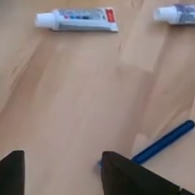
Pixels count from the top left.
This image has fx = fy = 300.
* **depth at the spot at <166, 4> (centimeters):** 43.0
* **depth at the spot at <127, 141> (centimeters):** 32.2
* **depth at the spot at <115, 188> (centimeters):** 9.2
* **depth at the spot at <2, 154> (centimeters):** 28.5
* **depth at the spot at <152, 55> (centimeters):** 38.2
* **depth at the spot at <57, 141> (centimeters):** 30.4
